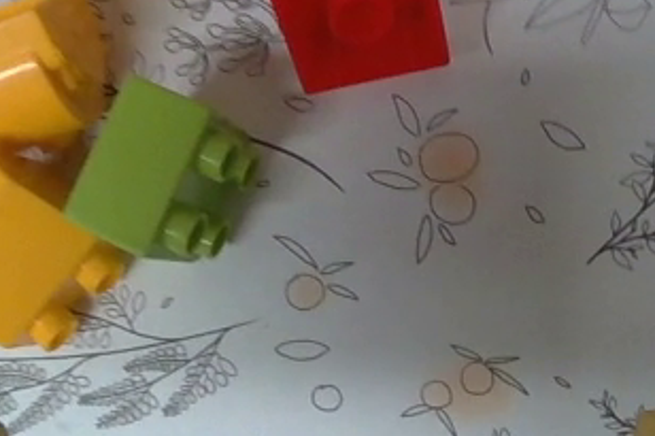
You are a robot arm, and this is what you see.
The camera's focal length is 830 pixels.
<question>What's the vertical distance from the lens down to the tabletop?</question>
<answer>The camera is at 18.1 centimetres.</answer>
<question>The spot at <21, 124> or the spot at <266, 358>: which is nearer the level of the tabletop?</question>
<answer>The spot at <266, 358> is lower.</answer>
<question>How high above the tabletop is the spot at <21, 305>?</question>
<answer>It's 1.8 centimetres up.</answer>
